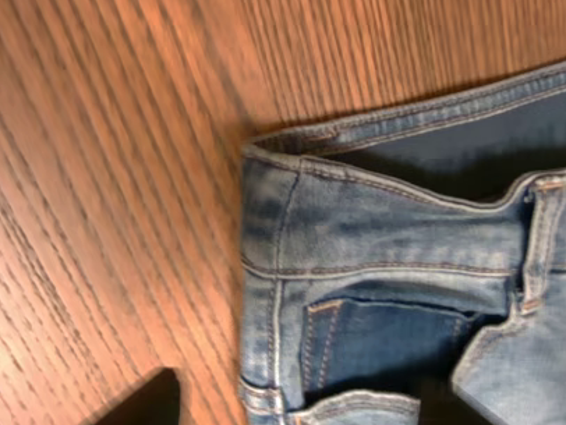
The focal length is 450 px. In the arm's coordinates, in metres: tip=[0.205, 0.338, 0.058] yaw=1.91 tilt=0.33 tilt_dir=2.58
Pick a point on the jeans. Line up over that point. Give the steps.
Jeans: at (516, 268)
Where the gripper would land: (250, 282)
Gap right in the image ≈ 0.102 m
Gap up in the image ≈ 0.000 m
Image right, in the arm's axes = (cos(yaw), sin(yaw)) = (cos(1.91), sin(1.91)) = (-0.333, 0.943)
Image up, in the arm's axes = (-sin(yaw), cos(yaw)) = (-0.943, -0.333)
Move = gap right × image right + gap up × image up = 0.102 × (-0.333, 0.943) + 0.000 × (-0.943, -0.333) = (-0.034, 0.096) m
Goal = tip + move = (0.205, 0.338) + (-0.034, 0.096) = (0.171, 0.434) m
Length of the move = √((-0.034)² + 0.096²) = 0.102 m
Lined up before moving (within 0.02 m)? 0.102 ≥ 0.02, so no
